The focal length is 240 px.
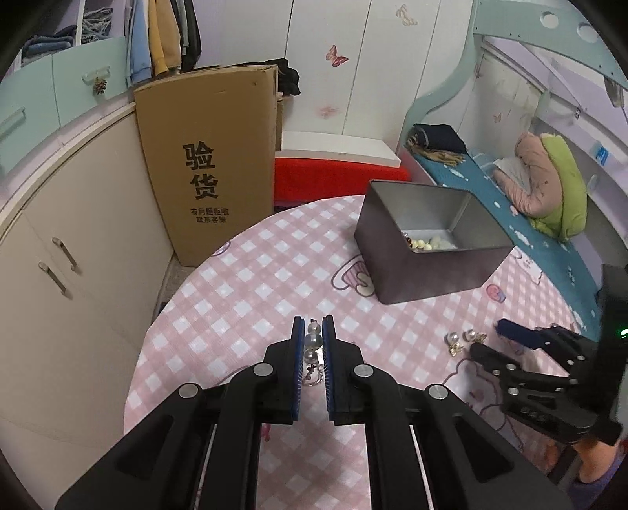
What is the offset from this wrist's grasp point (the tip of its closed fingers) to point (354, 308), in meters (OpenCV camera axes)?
(0.033, 0.004, 0.072)

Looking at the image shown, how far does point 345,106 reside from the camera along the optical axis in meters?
1.220

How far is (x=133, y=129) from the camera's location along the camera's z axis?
0.533 m

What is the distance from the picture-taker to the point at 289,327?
0.185 m

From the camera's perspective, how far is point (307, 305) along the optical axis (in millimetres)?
201

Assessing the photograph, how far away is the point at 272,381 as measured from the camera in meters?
0.070

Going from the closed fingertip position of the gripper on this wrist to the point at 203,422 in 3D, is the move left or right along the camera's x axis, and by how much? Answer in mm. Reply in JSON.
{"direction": "left", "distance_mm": 33}

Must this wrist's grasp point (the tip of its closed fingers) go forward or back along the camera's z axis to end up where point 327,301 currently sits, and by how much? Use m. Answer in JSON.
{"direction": "forward", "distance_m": 0.074}

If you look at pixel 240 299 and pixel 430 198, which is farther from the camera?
pixel 430 198

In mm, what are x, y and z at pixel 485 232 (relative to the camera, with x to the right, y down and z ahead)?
(194, -35, 226)

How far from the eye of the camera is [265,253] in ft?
0.762

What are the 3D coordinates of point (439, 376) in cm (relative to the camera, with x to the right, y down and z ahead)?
(10.2, 9.3, 16.6)

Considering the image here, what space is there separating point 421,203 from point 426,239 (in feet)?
0.163

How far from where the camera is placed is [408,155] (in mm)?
1304

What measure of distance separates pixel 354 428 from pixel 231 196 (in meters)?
0.830

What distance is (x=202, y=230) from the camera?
0.916m

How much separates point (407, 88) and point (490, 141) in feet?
2.713

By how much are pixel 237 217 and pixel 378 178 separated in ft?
2.520

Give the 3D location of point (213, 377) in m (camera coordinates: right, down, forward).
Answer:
(-0.073, 0.082, 0.150)

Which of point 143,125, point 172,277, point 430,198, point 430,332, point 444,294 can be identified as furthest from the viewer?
point 172,277

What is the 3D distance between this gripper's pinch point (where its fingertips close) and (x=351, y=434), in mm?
86

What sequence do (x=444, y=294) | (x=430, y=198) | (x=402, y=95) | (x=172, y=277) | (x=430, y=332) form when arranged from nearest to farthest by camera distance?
(x=430, y=332) < (x=444, y=294) < (x=430, y=198) < (x=172, y=277) < (x=402, y=95)

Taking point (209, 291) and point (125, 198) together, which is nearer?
point (209, 291)

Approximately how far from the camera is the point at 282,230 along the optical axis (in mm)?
255

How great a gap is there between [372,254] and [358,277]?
0.026 m

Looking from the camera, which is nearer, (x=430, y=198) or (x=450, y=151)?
(x=430, y=198)

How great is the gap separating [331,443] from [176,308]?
162 mm
